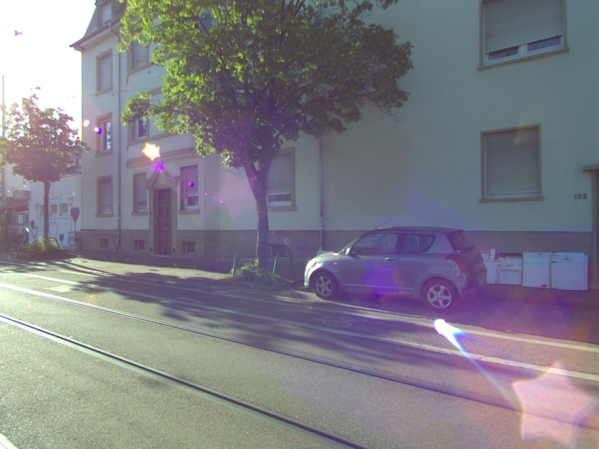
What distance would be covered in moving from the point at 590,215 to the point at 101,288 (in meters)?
11.4

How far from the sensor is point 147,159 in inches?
707

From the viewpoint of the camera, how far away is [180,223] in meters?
17.3

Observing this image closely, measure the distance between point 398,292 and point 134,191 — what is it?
48.1ft

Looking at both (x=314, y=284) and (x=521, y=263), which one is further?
(x=521, y=263)

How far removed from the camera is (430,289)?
8.27m

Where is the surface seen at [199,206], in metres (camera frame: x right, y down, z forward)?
(-3.92, -0.70, 16.57)

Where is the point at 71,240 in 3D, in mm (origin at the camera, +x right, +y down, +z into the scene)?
(-12577, 889, 22729)

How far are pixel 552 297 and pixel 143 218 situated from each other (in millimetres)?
15333

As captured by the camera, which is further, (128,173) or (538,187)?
(128,173)

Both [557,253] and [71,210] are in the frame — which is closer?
[557,253]

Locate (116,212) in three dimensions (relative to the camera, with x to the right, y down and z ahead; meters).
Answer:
(-9.07, -0.57, 20.71)

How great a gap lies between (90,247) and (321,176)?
14.8m

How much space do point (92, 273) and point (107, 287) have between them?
15.2ft

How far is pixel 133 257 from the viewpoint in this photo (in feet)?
62.7

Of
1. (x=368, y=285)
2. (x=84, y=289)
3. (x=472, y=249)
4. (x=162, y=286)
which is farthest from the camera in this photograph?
(x=162, y=286)

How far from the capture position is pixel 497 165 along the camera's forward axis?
11079 mm

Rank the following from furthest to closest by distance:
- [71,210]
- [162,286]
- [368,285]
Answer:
[71,210] → [162,286] → [368,285]

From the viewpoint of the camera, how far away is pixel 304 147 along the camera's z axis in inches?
555

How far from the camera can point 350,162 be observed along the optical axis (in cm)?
1335

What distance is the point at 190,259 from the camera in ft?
55.4

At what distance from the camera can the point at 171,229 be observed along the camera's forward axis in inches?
715

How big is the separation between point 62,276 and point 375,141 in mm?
10873
